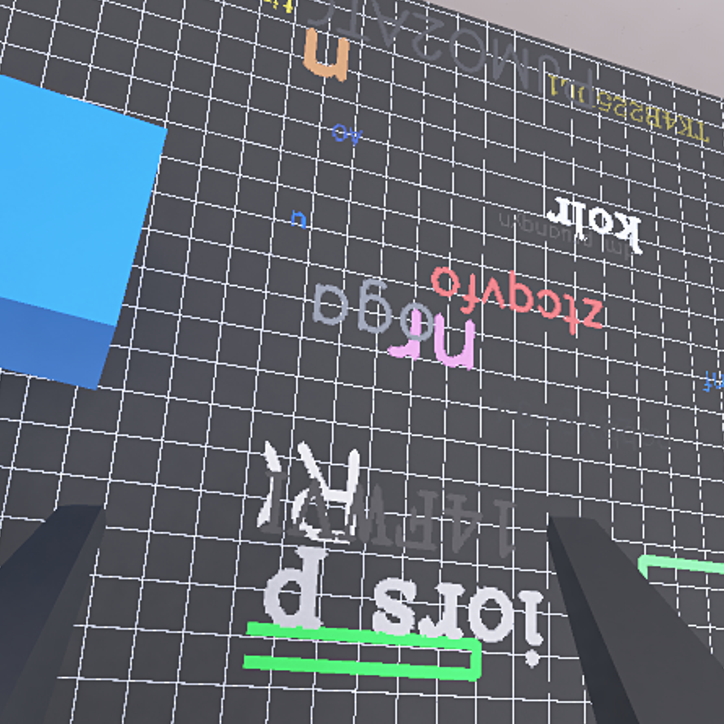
Operator check: the spot at column 217, row 212 left or right of TCP? Use a full sentence. Answer: Measured against the claw, the spot at column 217, row 212 lies left.
Align with the spot at column 23, row 461: left or right? Use a full sentence. Answer: Horizontally, the spot at column 23, row 461 is offset from the gripper to the left.
What is the projected distance from the fingertips to the spot at column 217, row 212 along the approach direction? Use a full sentence. Answer: Measured along the approach axis, the fingertips are short of the spot at column 217, row 212 by 8.4 cm.
How far is the spot at column 272, row 337 displaced sideways from the gripper fingers? Use a full sentence. Answer: The side offset from the fingertips to the spot at column 272, row 337 works out to 1.4 cm to the left.
If the end effector travels 7 cm straight along where it's pointed, does it stop short of the spot at column 23, row 461? Answer: No
Approach-axis distance from fingertips to the spot at column 272, row 337, please. Use a full sentence. Answer: Depth-wise, along the approach, the spot at column 272, row 337 lies in front of the fingers by 6.6 cm.
